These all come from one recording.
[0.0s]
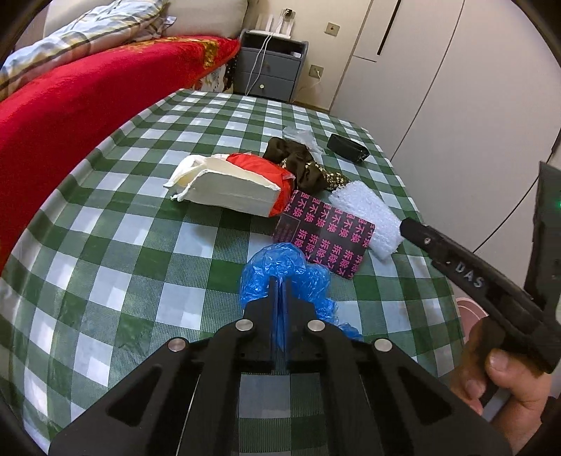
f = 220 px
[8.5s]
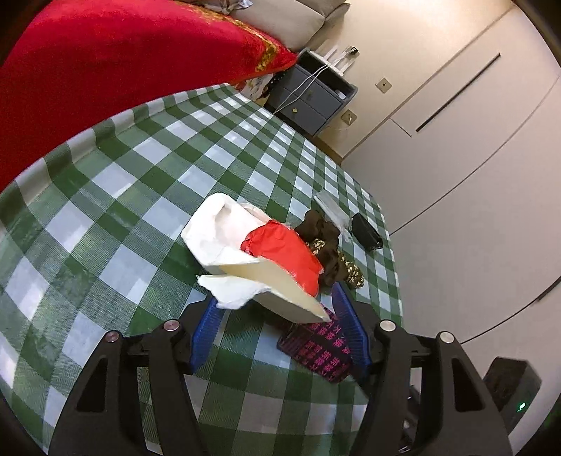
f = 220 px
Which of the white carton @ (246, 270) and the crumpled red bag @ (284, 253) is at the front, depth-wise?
white carton
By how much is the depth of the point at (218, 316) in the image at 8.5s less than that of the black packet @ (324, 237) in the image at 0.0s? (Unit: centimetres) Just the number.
7.8
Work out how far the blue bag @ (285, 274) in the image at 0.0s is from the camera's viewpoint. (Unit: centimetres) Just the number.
12.3
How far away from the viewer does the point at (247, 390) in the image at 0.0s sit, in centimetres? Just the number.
10.5
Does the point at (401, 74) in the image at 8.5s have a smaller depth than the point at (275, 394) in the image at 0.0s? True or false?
false
